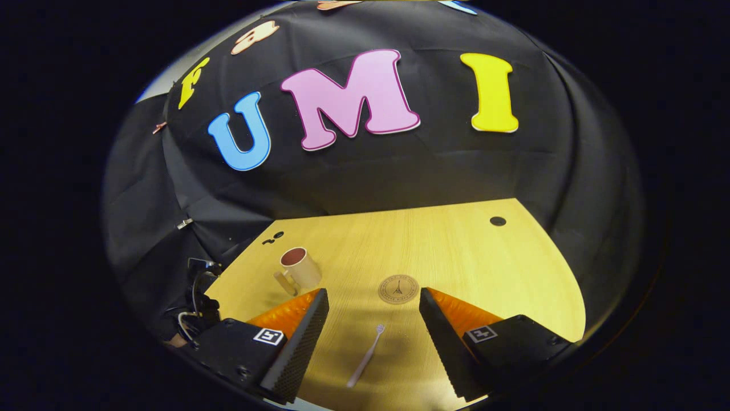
**How far does the coaster near (397, 288) lie from the point of view of this shot?
A: 8.6in
B: 14.3in**
B

**Is pixel (323, 153) less than 10in out from the lens?
A: Yes
B: No**
B

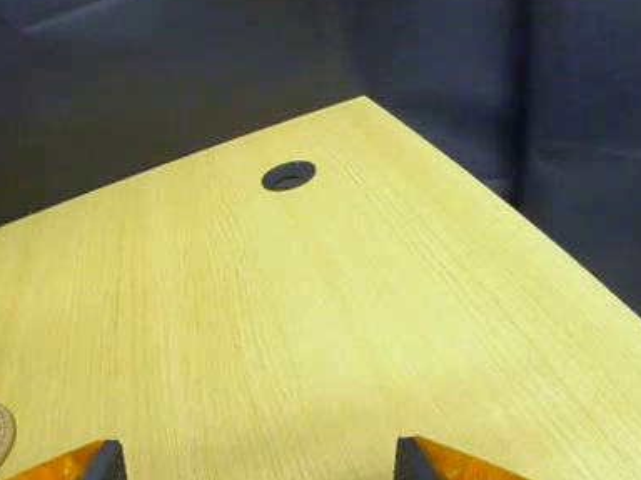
**How far does pixel (640, 462) lie from the point of view of this shot?
A: 5.2in
B: 7.9in**
B

**Is pixel (615, 182) less than 9in out from the lens?
A: No
B: Yes**
A

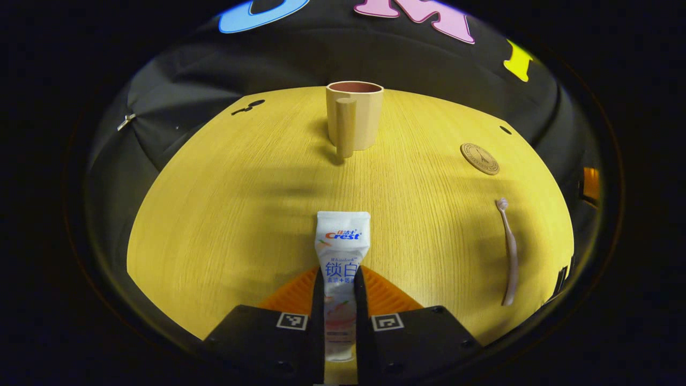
**How far does pixel (417, 226) lie from the point of view of this shot?
A: 3.1in
B: 6.5in**
B

**Is the toothpaste tube near (341, 251) less than 8in out from the lens?
A: No
B: Yes**
B

